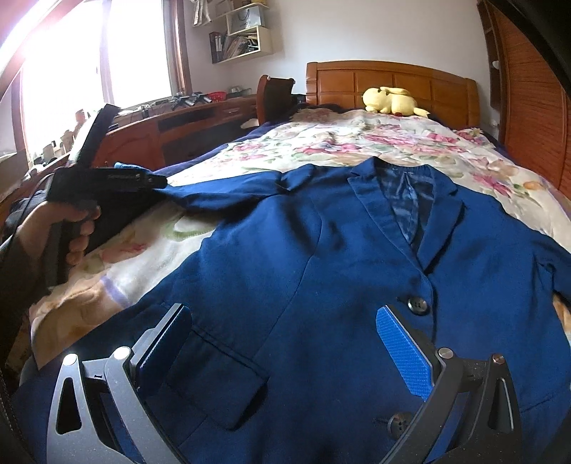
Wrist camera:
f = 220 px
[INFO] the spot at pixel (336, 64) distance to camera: 1343 millimeters
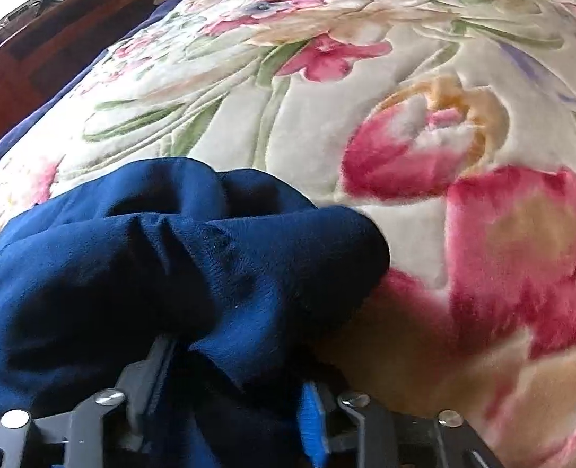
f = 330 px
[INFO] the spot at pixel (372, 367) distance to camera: 113 millimeters
